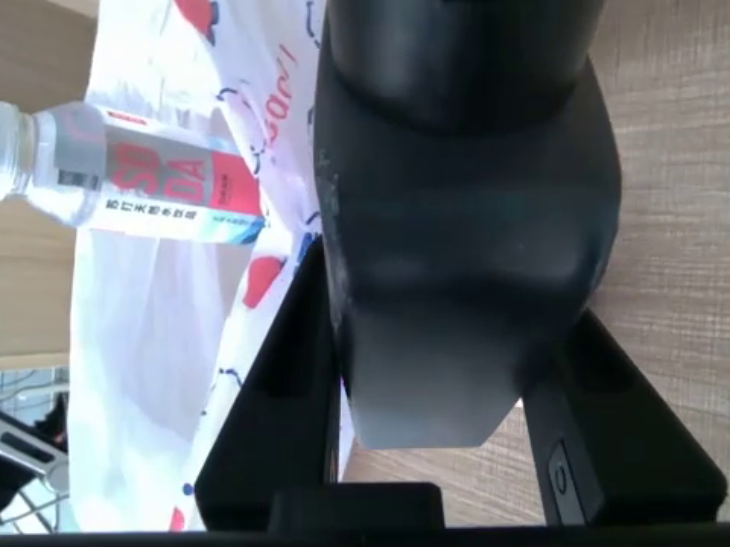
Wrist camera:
- Is the spot at pixel (x=145, y=441) more than 580 mm from where the picture was taken?
- no
- Please tell me the depth of the spot at pixel (x=268, y=195) as seen from the camera.
- The spot at pixel (x=268, y=195) sits about 236 mm away.
- In this picture, how far from the camera is the spot at pixel (x=625, y=497)?
- 66 mm, roughly.
- Distance of the spot at pixel (x=120, y=219) from the lens?
- That's 230 mm.
